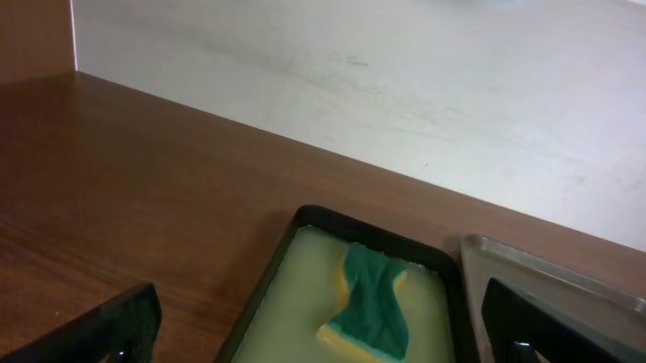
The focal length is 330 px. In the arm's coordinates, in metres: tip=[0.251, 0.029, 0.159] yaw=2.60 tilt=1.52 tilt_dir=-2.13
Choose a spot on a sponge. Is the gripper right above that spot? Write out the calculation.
Sponge: at (368, 301)
Where the gripper would land: below the image
Error right in the image ≈ 0.083 m
Error up in the image ≈ 0.138 m
Image right, in the arm's axes = (cos(yaw), sin(yaw)) = (cos(2.60), sin(2.60)) = (-0.857, 0.516)
Image up, in the arm's axes = (-sin(yaw), cos(yaw)) = (-0.516, -0.857)
Move = error right · image right + error up · image up = 0.083 · (-0.857, 0.516) + 0.138 · (-0.516, -0.857) = (-0.142, -0.075) m
Goal = tip + move = (0.251, 0.029) + (-0.142, -0.075) = (0.109, -0.046) m
Length of the move = √((-0.142)² + (-0.075)²) = 0.161 m
Lined up (within 0.02 m)? 0.161 ≥ 0.02, so no
